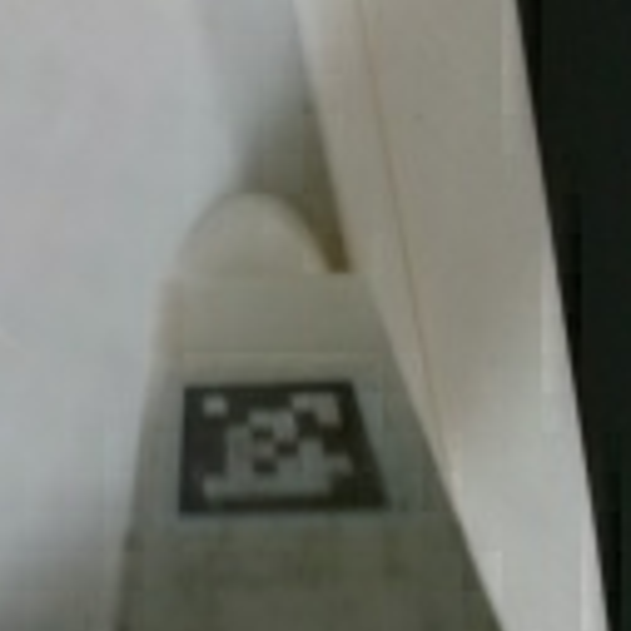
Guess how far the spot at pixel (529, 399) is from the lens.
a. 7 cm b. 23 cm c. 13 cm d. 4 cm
c
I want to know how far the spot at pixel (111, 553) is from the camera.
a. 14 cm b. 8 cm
a
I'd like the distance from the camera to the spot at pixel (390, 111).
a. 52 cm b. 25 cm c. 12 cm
c
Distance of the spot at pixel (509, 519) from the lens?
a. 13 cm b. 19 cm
a
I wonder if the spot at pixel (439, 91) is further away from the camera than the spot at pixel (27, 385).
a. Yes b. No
b
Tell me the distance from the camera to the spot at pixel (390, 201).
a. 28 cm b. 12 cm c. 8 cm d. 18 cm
b
